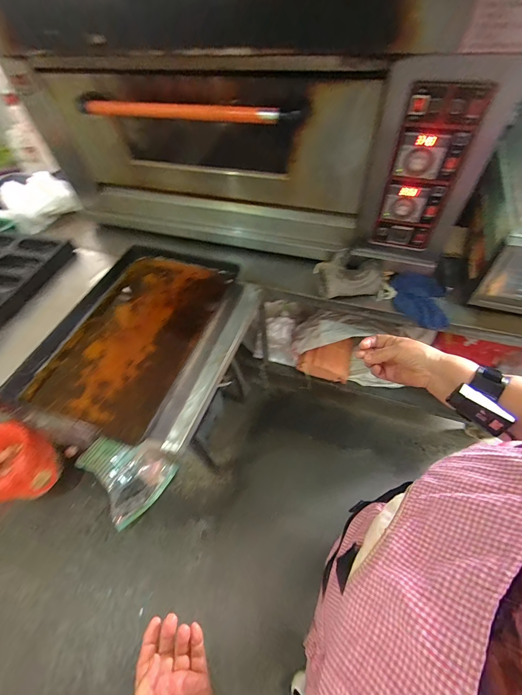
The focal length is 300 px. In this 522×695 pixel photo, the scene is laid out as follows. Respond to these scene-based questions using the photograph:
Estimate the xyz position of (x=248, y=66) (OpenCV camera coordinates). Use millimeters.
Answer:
(-28, -617, 655)

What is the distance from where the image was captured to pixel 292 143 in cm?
78.3

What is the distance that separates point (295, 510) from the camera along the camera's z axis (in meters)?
1.263

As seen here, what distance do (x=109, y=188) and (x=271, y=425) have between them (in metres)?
1.151

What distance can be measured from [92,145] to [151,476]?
124.8 centimetres

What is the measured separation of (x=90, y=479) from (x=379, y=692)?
4.695 feet

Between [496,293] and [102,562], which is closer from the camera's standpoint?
[496,293]

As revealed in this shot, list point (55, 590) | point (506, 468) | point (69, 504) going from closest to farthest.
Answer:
point (506, 468) → point (55, 590) → point (69, 504)

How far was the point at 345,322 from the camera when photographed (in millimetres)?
1226

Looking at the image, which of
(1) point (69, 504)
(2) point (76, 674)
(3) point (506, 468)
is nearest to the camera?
(3) point (506, 468)

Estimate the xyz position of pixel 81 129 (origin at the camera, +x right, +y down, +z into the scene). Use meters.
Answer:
(-0.553, -0.673, 0.921)

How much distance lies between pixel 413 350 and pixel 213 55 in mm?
752

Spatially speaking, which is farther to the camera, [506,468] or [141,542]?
[141,542]

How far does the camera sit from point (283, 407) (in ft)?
4.879

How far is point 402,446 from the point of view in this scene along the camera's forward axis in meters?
1.309

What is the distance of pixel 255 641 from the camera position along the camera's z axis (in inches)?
40.32

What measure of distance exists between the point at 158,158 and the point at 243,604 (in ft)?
5.112

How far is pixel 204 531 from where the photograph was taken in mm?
1199

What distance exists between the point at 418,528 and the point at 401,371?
266 mm

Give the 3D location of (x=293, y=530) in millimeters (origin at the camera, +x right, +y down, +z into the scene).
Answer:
(136, 753, 1230)

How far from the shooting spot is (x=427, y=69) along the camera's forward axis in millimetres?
604

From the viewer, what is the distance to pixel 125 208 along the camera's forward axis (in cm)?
111.5

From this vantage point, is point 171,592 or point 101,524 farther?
point 101,524
